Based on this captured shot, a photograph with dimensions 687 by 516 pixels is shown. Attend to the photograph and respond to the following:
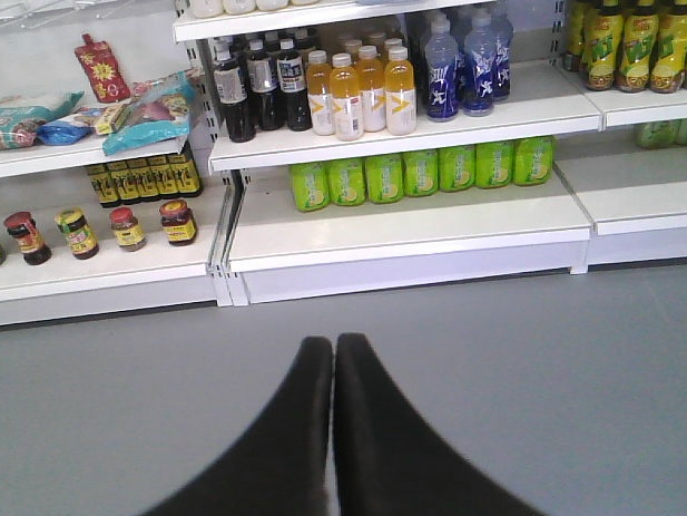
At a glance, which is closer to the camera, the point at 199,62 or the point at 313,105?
the point at 313,105

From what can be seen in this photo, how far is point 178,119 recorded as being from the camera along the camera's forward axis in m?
1.25

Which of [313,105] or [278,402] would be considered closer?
[278,402]

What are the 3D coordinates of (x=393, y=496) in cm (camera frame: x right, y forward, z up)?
(0.6, 6.4, -2.7)

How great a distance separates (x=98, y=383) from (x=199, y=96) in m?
0.79

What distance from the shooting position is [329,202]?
5.061 ft

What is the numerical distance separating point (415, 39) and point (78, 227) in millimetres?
972

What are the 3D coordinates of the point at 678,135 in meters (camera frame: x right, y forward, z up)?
(0.930, 1.540, 0.341)

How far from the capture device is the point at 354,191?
1.50 m

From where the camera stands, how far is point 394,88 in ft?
3.92

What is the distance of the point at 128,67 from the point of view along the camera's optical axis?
148.2 centimetres

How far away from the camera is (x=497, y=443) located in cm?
108.7

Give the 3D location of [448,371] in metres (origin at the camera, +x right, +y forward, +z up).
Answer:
(0.231, 1.233, -0.252)

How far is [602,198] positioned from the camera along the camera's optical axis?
140.4cm

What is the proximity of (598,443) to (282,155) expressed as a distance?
882mm

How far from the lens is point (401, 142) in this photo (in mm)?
1254

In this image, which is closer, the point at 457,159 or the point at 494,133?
the point at 494,133

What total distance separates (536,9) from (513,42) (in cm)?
9.5

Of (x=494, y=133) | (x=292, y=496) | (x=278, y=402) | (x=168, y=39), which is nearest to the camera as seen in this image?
(x=292, y=496)

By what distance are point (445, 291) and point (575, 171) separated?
1.642 ft

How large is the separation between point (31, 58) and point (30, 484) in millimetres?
1062

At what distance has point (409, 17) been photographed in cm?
129.2

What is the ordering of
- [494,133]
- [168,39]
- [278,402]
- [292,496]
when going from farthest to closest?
[168,39]
[494,133]
[278,402]
[292,496]
